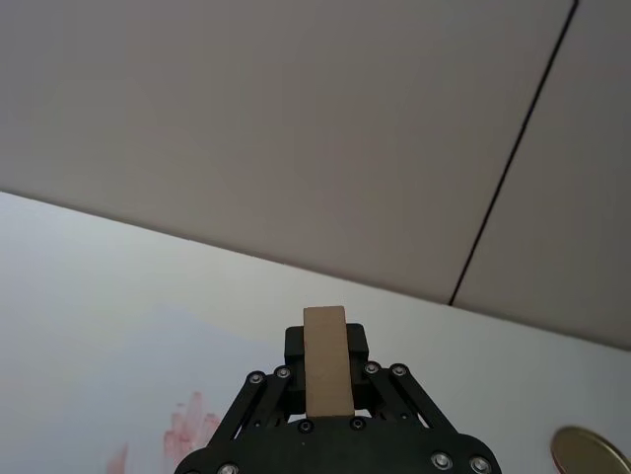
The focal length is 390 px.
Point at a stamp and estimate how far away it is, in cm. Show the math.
Location: (325, 362)
Endpoints: (305, 362), (349, 360)
Apparent size = sqrt((349 - 305)^2 + (362 - 360)^2) = 44 px
Real size ≈ 1.7 cm
Depth = focal length * real size / apparent size = 390 * 1.7 / 44 = 15.1 cm
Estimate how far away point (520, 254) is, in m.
0.393
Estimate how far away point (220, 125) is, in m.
0.409
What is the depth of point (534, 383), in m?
0.369
